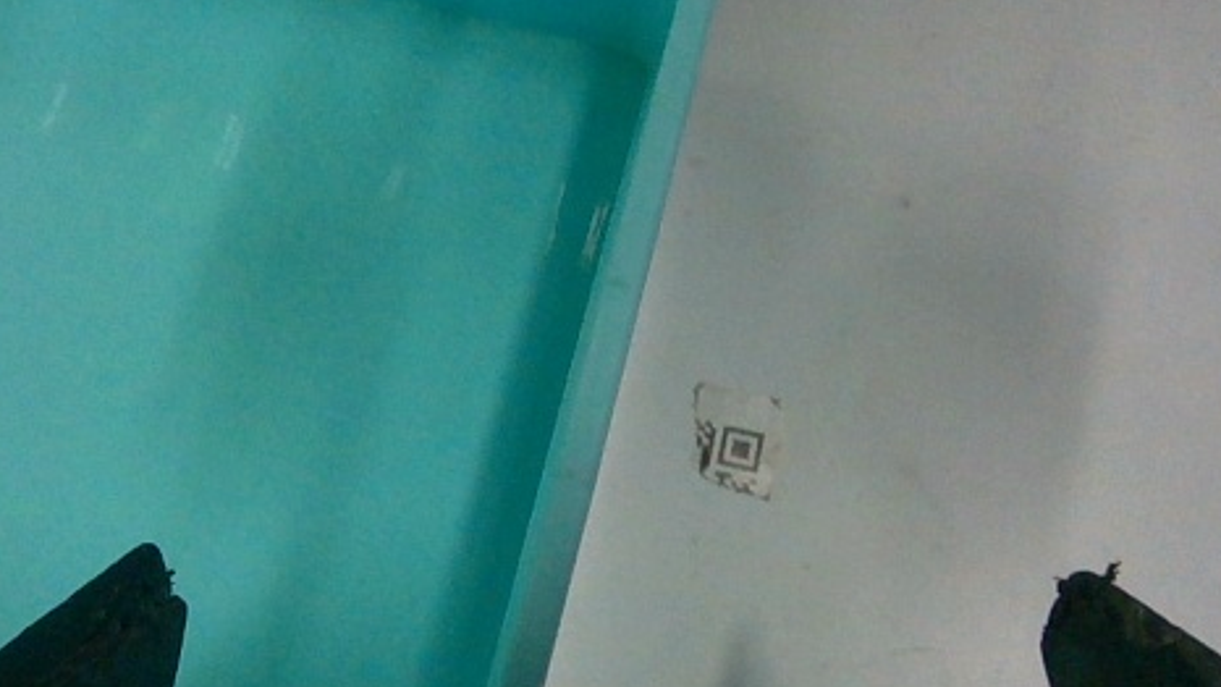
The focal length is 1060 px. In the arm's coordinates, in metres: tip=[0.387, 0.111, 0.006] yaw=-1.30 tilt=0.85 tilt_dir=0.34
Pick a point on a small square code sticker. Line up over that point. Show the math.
Small square code sticker: at (732, 447)
Where the gripper would land: (607, 637)
Offset right in the image ≈ 0.023 m
Offset up in the image ≈ 0.034 m
Image right, in the arm's axes = (cos(yaw), sin(yaw)) = (cos(-1.30), sin(-1.30)) = (0.267, -0.964)
Image up, in the arm's axes = (-sin(yaw), cos(yaw)) = (0.964, 0.267)
Move = offset right × image right + offset up × image up = 0.023 × (0.267, -0.964) + 0.034 × (0.964, 0.267) = (0.039, -0.013) m
Target = tip + move = (0.387, 0.111) + (0.039, -0.013) = (0.426, 0.098) m
Length of the move = √(0.039² + (-0.013)²) = 0.041 m
Lined up before moving (within 0.02 m)? 0.041 ≥ 0.02, so no
